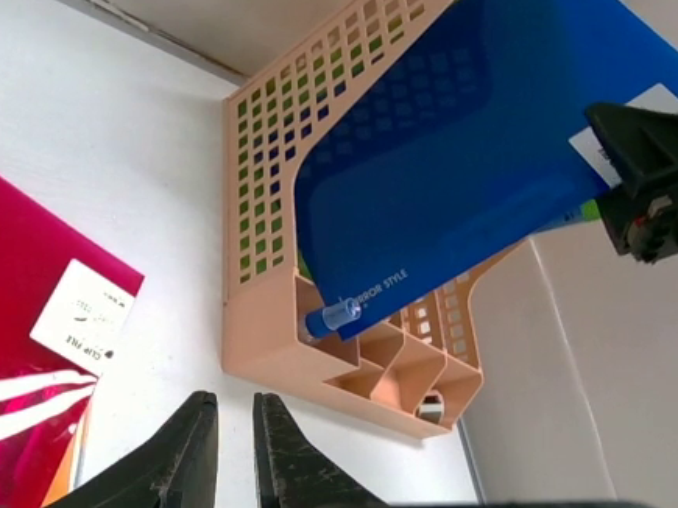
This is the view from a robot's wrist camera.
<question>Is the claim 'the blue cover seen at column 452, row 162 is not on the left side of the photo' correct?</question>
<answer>yes</answer>
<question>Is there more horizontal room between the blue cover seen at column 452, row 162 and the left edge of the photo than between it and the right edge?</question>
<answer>yes</answer>
